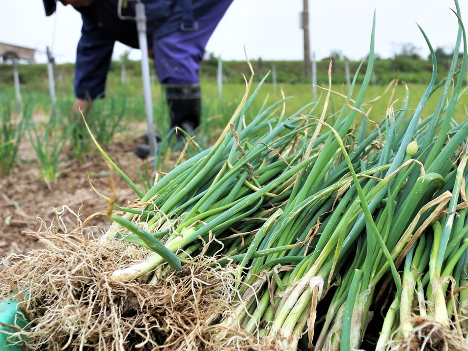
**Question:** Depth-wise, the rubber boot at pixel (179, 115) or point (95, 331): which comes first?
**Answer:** point (95, 331)

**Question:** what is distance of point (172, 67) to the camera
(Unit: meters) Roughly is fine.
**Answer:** ~2.1 m

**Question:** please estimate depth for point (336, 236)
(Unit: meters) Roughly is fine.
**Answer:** ~0.8 m

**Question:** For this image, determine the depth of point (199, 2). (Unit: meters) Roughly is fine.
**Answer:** ~2.2 m

